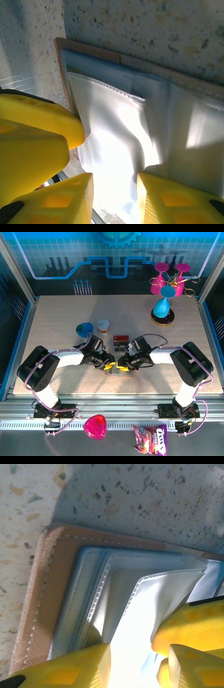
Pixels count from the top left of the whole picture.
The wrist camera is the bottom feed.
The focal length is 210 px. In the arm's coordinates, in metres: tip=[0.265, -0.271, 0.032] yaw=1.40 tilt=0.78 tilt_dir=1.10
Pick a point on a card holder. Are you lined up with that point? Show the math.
Card holder: at (38, 593)
Spot straight below the gripper: (119, 635)
Gap right in the picture ~ -0.025 m
Gap up in the picture ~ 0.038 m
Picture right, in the arm's axes = (cos(yaw), sin(yaw)) = (cos(1.40), sin(1.40)) = (0.170, 0.985)
Picture up, in the arm's axes = (-sin(yaw), cos(yaw)) = (-0.985, 0.170)
Move = gap right * picture right + gap up * picture up = -0.025 * (0.170, 0.985) + 0.038 * (-0.985, 0.170) = (-0.042, -0.018) m
New position = tip + move = (0.265, -0.271) + (-0.042, -0.018) = (0.223, -0.289) m
Length of the move = sqrt((-0.042)**2 + (-0.018)**2) = 0.046 m
Lined up (within 0.02 m)? 0.046 >= 0.02, so no
